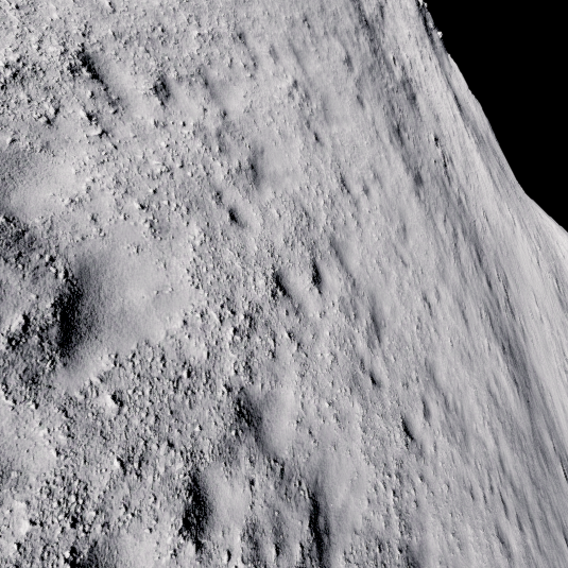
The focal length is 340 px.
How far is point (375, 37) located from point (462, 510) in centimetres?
1819

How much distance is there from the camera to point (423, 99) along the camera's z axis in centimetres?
1834

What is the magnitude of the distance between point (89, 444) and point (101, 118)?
3.92 m

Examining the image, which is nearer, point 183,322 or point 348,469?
point 183,322

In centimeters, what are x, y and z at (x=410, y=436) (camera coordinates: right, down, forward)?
(258, 309, 695)

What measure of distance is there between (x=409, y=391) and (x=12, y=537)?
270 inches

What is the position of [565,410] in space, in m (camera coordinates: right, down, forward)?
(15.91, 7.10, 19.06)

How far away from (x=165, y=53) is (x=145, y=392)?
18.0 feet

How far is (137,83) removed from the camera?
508 cm

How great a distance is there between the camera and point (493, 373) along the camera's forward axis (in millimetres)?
11898

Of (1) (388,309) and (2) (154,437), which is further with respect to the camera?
(1) (388,309)

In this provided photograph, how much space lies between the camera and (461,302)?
39.1ft

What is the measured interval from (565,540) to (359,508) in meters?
11.6

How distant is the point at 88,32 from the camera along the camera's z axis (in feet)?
15.7

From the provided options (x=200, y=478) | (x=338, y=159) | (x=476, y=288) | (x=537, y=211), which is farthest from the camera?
(x=537, y=211)

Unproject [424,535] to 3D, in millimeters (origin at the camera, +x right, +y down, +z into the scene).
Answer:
(2513, 4483, 6169)

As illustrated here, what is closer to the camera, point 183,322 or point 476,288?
point 183,322

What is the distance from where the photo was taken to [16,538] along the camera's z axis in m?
2.71

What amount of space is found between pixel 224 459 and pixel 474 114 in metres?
44.4

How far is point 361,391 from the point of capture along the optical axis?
6.34 meters

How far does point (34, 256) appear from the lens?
3.47 m

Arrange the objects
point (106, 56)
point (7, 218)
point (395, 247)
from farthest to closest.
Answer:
1. point (395, 247)
2. point (106, 56)
3. point (7, 218)

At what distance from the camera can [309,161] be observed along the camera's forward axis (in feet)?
25.6
